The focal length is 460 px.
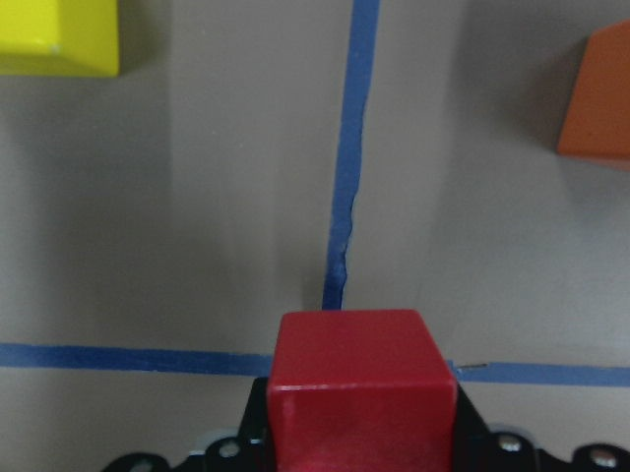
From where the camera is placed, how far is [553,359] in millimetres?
203

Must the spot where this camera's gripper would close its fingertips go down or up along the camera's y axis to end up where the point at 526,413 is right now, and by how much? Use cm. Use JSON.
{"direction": "down", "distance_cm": 2.3}

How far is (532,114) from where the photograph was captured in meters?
0.181

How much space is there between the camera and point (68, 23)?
0.121 metres

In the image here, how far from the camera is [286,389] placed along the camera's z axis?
119 mm

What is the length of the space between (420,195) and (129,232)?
0.116 meters

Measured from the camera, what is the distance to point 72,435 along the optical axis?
19.1cm

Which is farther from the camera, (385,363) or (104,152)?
(104,152)

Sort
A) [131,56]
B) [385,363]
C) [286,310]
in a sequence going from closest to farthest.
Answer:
[385,363]
[131,56]
[286,310]

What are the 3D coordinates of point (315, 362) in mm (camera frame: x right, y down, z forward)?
(-1, 35, 130)

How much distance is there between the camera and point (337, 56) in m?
0.171

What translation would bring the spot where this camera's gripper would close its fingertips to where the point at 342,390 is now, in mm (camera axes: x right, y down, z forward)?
(-6, -17, -40)

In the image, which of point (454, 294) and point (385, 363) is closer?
point (385, 363)

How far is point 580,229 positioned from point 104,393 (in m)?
0.210

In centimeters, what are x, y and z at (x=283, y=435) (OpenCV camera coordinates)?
(-0.9, 5.3, 12.2)

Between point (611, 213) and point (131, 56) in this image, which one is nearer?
point (131, 56)

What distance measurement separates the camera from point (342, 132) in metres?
0.176

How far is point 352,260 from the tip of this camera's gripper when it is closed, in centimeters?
5.5

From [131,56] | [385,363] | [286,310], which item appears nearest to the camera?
[385,363]

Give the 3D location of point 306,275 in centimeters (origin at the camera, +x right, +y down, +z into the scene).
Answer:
(-0.4, 1.5, 18.6)

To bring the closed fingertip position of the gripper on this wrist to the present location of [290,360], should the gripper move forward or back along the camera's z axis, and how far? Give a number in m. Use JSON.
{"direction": "back", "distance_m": 0.029}

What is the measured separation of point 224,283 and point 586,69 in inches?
6.42

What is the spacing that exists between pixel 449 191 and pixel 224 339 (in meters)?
0.110

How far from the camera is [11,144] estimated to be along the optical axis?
0.549 ft

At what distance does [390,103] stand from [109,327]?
5.61 inches

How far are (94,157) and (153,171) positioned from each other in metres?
0.022

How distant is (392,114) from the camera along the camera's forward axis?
177mm
